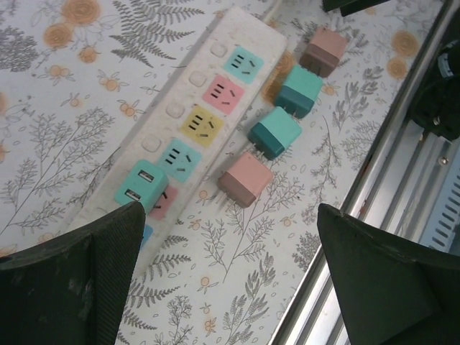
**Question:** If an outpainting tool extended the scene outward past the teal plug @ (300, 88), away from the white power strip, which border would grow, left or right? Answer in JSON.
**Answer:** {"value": "right"}

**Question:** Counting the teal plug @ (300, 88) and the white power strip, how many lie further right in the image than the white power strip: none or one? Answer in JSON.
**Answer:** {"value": "one"}

